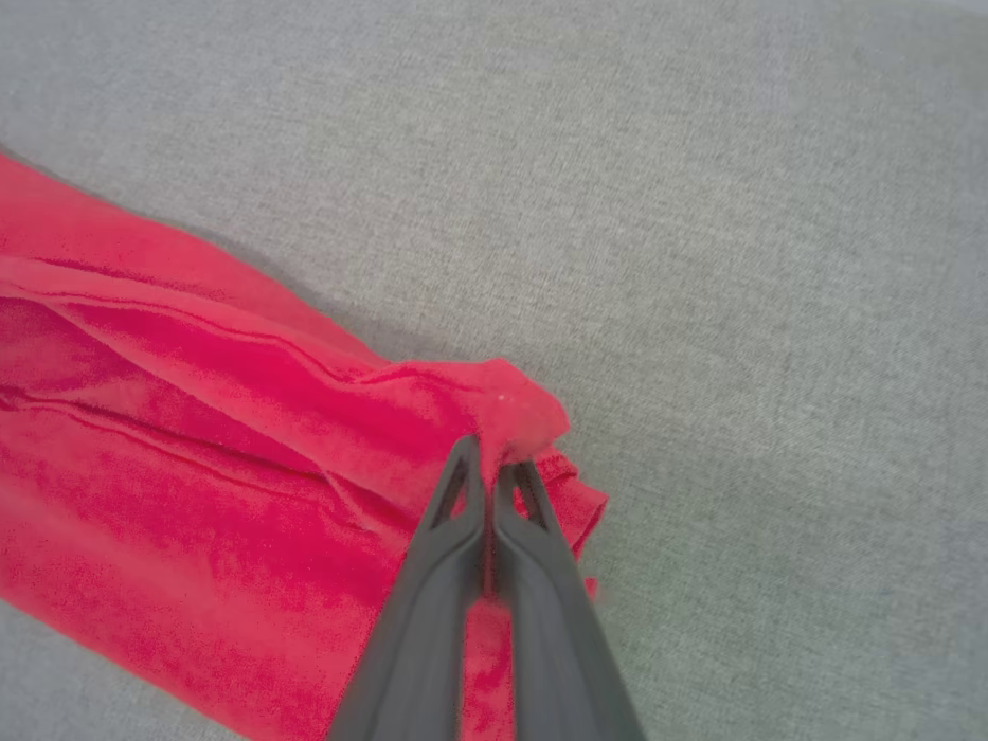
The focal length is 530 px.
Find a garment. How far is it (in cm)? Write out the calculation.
Position in the image: (100, 416)
Edge pixels: (53, 626), (224, 254)
Apparent span = sqrt((224 - 53)^2 + (626 - 254)^2) = 409 px
Real span ≈ 15.0 cm
Distance = focal length * real span / apparent span = 530 * 15.0 / 409 = 19.4 cm
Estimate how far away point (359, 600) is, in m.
0.171
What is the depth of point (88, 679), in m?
0.189
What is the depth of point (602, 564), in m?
0.174
